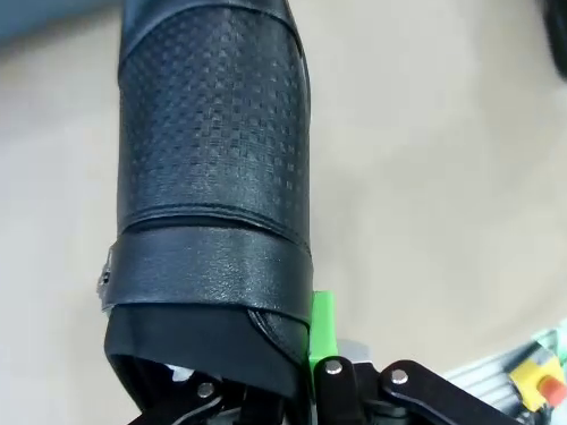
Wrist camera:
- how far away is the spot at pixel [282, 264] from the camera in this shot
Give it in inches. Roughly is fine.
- The spot at pixel [282, 264] sits about 4 inches away.
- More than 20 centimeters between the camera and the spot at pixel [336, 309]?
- Yes
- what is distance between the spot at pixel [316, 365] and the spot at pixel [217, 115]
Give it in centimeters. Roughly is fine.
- 7 centimeters or so.
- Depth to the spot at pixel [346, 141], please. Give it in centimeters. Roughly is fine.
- Its depth is about 33 centimeters.
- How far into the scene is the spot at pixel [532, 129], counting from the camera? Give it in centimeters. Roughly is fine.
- About 34 centimeters from the camera.
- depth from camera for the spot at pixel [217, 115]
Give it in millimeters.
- Estimated at 104 millimeters.
